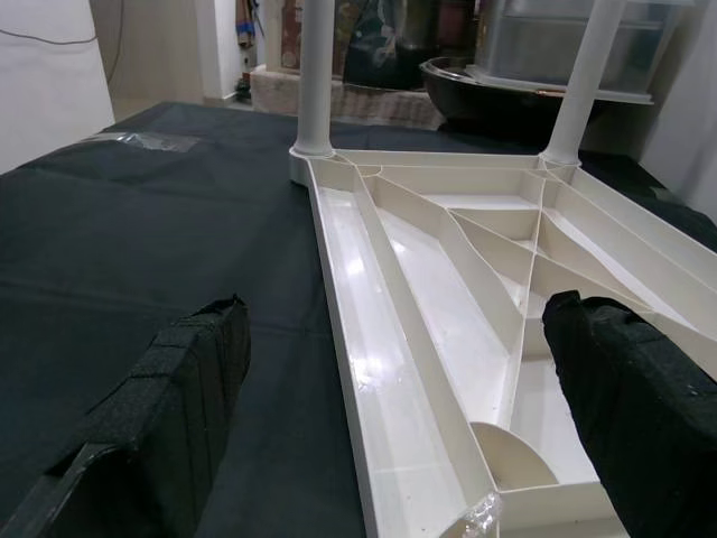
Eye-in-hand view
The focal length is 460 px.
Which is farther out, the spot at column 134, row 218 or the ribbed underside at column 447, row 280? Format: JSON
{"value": "spot at column 134, row 218"}
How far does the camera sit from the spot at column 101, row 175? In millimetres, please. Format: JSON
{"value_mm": 481}
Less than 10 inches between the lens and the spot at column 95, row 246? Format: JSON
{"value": false}
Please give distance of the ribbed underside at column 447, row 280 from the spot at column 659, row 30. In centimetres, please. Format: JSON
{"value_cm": 53.9}
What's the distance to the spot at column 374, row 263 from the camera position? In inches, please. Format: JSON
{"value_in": 13.9}
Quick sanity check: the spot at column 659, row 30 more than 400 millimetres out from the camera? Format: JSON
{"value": true}
